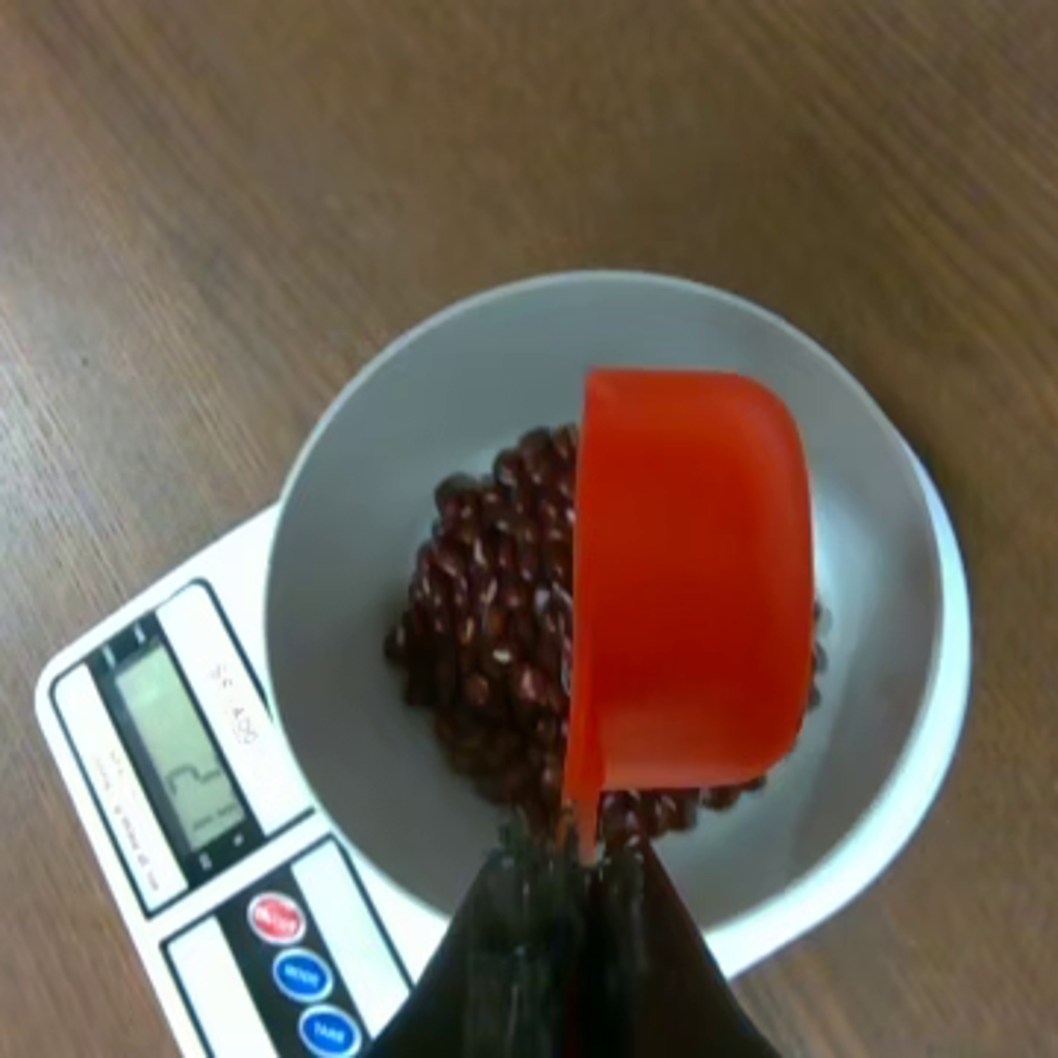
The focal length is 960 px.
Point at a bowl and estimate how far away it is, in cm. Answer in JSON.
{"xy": [474, 380], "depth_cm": 19.6}
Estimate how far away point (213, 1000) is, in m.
0.23
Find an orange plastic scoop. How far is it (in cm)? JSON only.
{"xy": [692, 603], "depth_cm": 11.0}
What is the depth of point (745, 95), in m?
0.28
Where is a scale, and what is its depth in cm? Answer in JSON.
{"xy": [286, 944], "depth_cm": 22.6}
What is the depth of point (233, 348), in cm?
28.4
